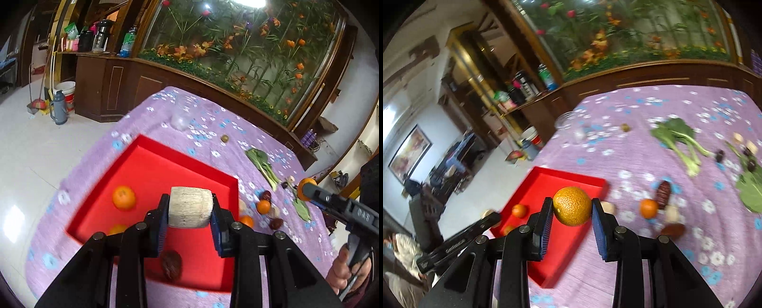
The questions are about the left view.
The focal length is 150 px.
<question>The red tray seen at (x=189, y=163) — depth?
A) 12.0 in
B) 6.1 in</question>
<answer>A)</answer>
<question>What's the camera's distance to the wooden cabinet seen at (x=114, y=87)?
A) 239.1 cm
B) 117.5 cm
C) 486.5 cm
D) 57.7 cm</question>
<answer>B)</answer>
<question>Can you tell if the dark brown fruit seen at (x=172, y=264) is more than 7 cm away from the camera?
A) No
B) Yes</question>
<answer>B)</answer>
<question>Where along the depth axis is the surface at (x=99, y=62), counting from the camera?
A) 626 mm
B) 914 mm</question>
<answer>B)</answer>
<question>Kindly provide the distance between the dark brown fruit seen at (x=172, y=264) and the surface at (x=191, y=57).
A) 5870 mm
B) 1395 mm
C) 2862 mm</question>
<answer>B)</answer>
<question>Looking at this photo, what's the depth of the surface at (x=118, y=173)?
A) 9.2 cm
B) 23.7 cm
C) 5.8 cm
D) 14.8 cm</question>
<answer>B)</answer>
